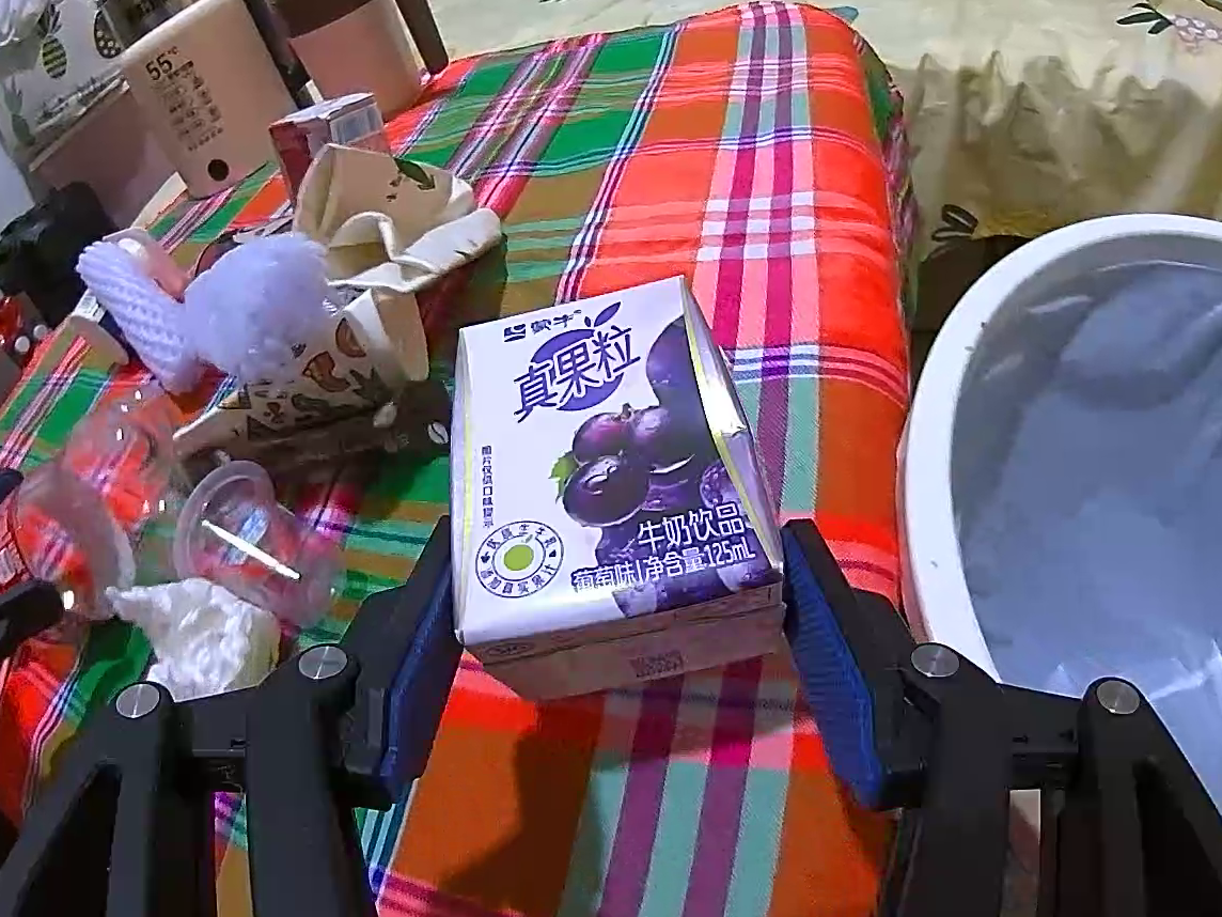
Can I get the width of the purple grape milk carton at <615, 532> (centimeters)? 5 centimeters
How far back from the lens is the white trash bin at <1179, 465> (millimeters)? 208 millimeters
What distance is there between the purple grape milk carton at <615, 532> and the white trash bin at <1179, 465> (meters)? 0.27 meters
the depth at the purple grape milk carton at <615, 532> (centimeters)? 10 centimeters
